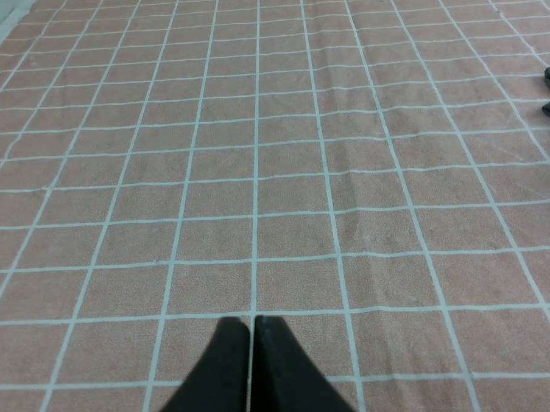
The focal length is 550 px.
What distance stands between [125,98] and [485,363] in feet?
1.159

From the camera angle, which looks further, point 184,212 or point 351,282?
point 184,212

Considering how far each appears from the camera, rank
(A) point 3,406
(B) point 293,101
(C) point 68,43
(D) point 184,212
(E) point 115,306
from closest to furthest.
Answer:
1. (A) point 3,406
2. (E) point 115,306
3. (D) point 184,212
4. (B) point 293,101
5. (C) point 68,43

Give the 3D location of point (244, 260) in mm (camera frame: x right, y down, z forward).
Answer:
(-17, 31, 311)

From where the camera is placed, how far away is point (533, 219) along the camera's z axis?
0.325 metres

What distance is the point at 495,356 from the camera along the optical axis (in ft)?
0.840

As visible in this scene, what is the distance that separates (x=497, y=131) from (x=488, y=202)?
82 millimetres

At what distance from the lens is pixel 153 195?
0.362 m

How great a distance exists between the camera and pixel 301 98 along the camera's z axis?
1.492 feet

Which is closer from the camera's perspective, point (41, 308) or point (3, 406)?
point (3, 406)

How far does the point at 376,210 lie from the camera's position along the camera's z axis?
1.111ft

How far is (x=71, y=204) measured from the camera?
0.359 m

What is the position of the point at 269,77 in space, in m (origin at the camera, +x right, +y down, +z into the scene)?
(-0.005, -0.113, 0.487)

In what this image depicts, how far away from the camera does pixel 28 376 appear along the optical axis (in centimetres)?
25.6

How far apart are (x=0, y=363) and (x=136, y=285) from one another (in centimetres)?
7.7

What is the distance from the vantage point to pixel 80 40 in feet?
1.888

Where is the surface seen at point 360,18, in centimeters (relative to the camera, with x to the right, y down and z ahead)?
(8.7, -19.1, 57.2)

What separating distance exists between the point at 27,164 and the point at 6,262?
0.106 m

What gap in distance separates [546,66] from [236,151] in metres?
0.269

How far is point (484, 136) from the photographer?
394 mm

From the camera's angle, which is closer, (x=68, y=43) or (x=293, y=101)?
(x=293, y=101)

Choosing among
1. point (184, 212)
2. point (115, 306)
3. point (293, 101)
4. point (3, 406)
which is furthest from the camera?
point (293, 101)

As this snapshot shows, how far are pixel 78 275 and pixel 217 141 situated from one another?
0.152 meters
